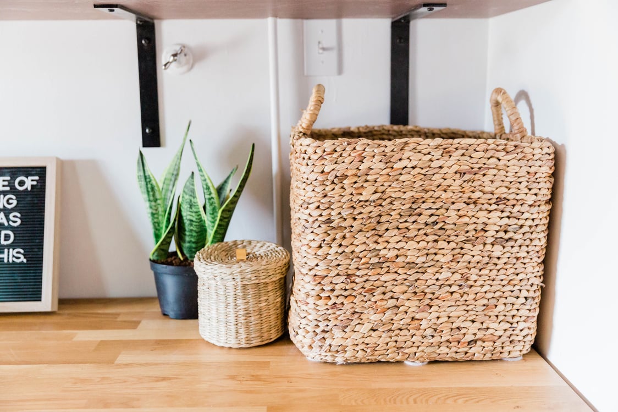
From the basket lid located at (x=244, y=269) to the black plastic plant pot located at (x=176, y=290) it is 0.20 m.
The physical length of the light switch plate comes to roughly 0.11 m.
Physically, the black plastic plant pot is about 0.11 m in length.
The small lidded wicker basket located at (x=241, y=293) is roughly 0.15 m across.
Of the black metal shelf bracket located at (x=143, y=71) and the large woven basket located at (x=417, y=238), the more remote from the camera is the black metal shelf bracket.
The large woven basket located at (x=417, y=238) is approximately 0.43 m in width.
In reality, the black metal shelf bracket located at (x=143, y=71) is 0.03 m wide.
